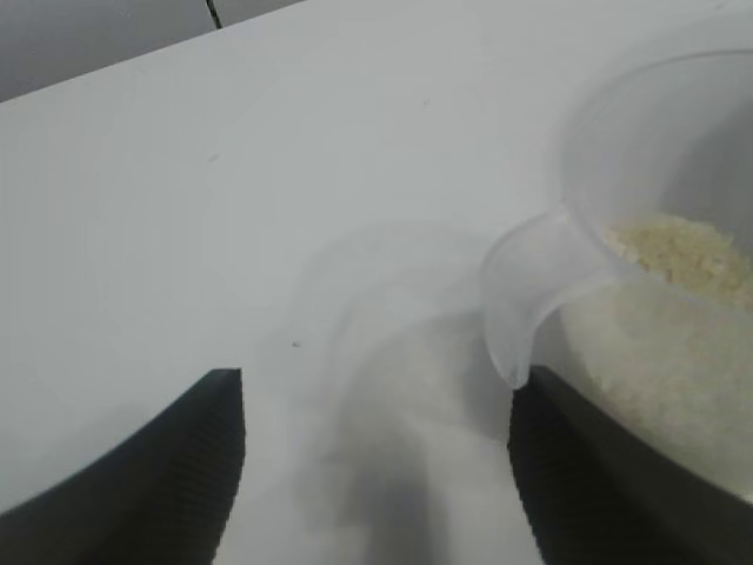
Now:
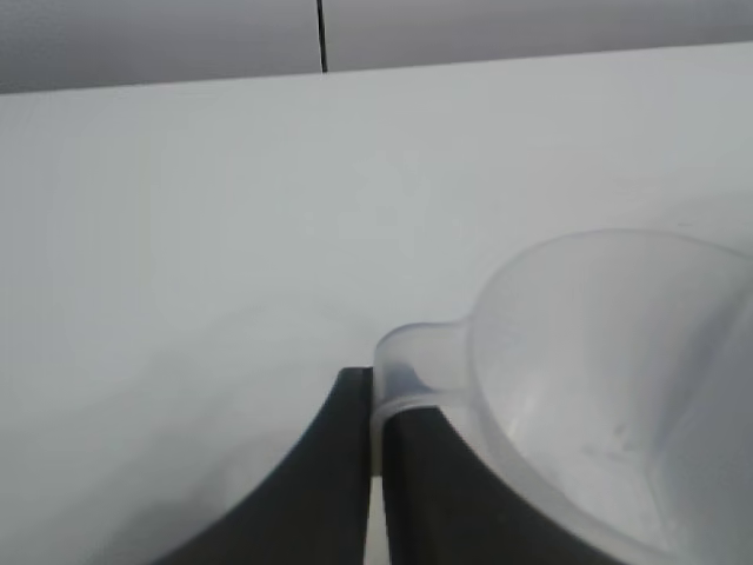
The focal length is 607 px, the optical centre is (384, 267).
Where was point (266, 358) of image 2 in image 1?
[225, 338]
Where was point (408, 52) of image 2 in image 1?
out of view
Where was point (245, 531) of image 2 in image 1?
on the gripper
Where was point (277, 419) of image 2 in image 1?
[251, 397]
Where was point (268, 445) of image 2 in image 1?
[248, 426]
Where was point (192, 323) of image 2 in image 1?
[136, 324]
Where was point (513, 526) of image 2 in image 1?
on the gripper
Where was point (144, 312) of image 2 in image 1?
[81, 328]
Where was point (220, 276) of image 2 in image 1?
[155, 268]
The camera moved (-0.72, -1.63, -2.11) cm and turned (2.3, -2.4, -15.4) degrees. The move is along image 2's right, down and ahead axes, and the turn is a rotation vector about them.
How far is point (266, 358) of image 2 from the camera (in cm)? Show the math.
Match in image 1: (225, 338)
Lens distortion: small
With the camera's turn undone = (225, 338) rotated by (-2.3, 2.4, 15.4) degrees = (235, 320)
Shift in y = 320 - 358 = -38 px
Pixels from centre = 320 - 267 = 53 px
Depth = (focal length * move down - pixels from centre * move ahead) / shift = (607 * (-1.63) - 53 * (-2.11)) / (-38) = (-989.41 - (-111.83)) / (-38) = -877.58 / (-38) = 23.1 cm
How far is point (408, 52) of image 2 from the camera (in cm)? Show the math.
Match in image 1: out of view, so can't triangulate
Estimated depth ≈ 46.6 cm
